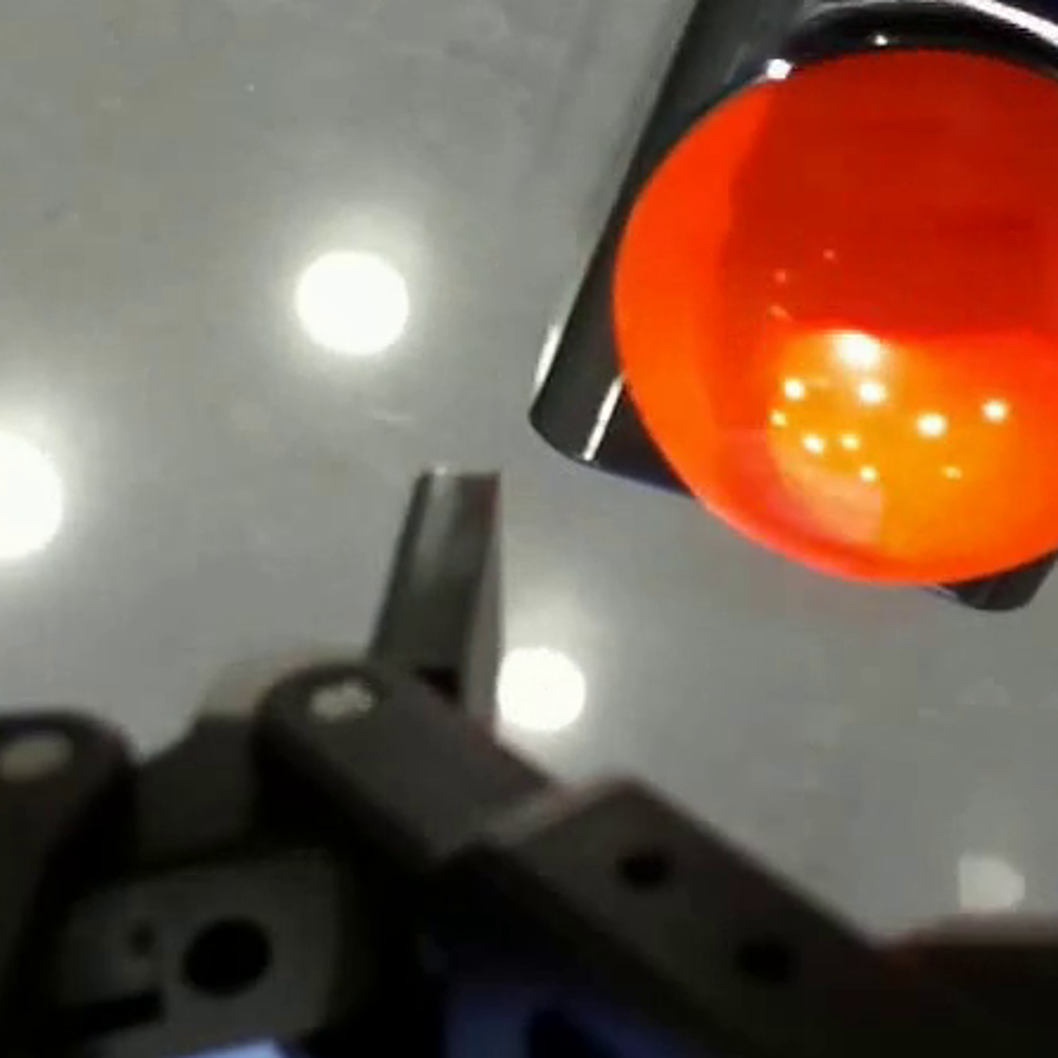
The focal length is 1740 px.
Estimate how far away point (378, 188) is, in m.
0.362
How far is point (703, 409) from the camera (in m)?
0.257
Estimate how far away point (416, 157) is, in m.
0.358
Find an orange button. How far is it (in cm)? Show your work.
Position in the image: (909, 295)
Opposite edges: (910, 51), (910, 582)
Size in pixels = 582 - 51 = 531 px
Actual size ~ 8.1 cm
Depth = focal length * actual size / size in pixels = 1740 * 8.1 / 531 = 26.5 cm
